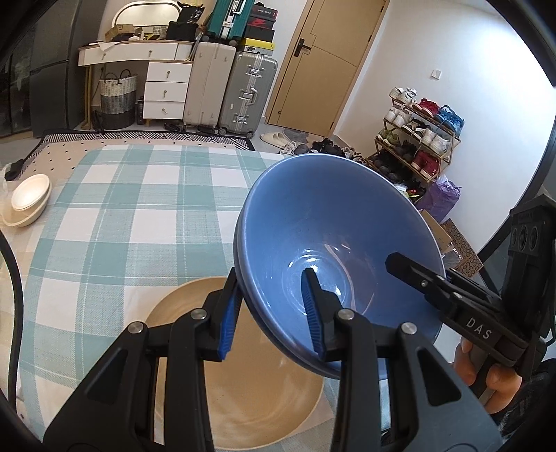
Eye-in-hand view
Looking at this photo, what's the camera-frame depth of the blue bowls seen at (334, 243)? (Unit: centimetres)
21.5 cm
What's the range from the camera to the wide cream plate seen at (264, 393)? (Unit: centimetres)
21.0 cm
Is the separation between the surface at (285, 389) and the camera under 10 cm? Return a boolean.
false
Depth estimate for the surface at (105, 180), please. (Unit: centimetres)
41.2 cm
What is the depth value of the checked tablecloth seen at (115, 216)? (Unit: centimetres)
35.5 cm
